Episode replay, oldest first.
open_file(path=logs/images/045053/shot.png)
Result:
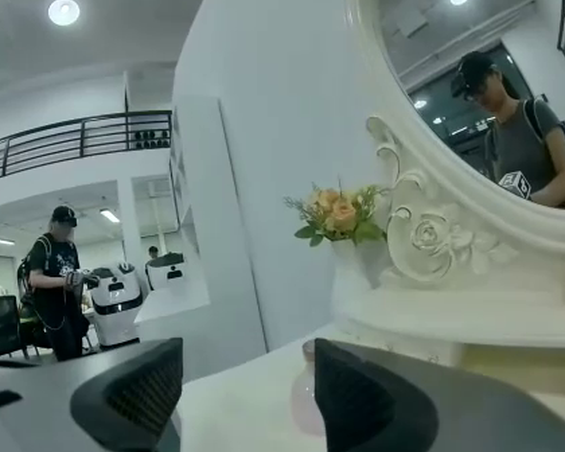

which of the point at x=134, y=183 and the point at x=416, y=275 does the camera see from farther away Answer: the point at x=134, y=183
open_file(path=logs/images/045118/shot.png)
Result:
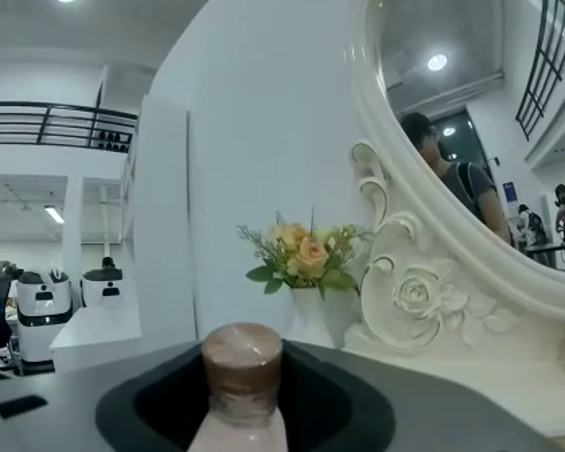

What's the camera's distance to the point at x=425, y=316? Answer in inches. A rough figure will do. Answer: approximately 9 inches
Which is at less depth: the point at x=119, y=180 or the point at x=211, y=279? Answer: the point at x=211, y=279
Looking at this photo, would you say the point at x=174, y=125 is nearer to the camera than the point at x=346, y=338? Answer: no
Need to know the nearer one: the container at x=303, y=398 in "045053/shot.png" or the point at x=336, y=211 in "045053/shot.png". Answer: the container at x=303, y=398 in "045053/shot.png"
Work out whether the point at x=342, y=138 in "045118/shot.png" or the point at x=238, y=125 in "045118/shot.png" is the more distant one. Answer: the point at x=238, y=125 in "045118/shot.png"
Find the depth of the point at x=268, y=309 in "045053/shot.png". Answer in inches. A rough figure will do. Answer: approximately 35 inches
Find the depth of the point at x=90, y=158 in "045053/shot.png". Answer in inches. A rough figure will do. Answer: approximately 89 inches
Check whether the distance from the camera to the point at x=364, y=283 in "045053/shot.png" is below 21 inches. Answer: yes
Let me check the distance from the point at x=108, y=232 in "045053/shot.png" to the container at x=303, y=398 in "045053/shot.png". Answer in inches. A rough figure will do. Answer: approximately 196 inches
